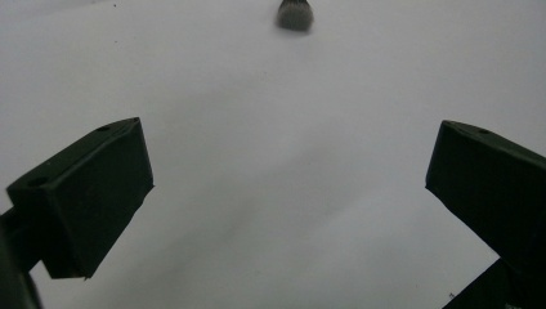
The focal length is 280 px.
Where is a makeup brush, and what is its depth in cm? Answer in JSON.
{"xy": [294, 14], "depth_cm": 20.7}
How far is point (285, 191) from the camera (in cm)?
15.7
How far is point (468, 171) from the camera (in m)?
0.074
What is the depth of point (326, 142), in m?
0.176
